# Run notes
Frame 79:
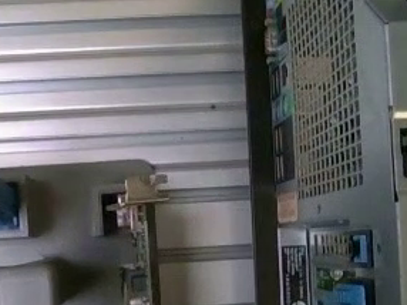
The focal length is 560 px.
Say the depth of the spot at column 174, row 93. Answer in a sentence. It's 39.0 cm away.
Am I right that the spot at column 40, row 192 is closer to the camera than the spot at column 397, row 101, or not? No
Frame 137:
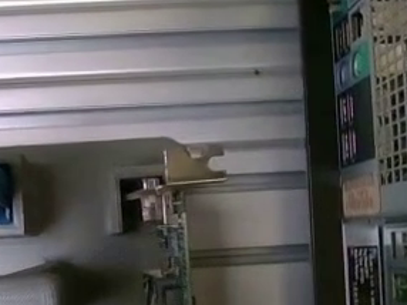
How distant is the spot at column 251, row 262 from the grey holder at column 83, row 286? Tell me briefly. ~8.9 cm
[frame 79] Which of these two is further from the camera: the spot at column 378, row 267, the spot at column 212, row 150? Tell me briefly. The spot at column 212, row 150.
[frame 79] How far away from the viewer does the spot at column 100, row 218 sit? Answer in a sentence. I'd say 32.7 cm.
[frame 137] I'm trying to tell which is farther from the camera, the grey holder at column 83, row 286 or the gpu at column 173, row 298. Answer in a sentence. I think the grey holder.
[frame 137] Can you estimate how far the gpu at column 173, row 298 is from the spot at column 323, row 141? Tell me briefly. Roughly 12.6 cm.
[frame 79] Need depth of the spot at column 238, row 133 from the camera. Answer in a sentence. It's about 39.1 cm away.
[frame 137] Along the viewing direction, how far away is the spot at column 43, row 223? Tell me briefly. Looks like 28.0 cm.
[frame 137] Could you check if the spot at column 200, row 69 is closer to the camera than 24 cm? No
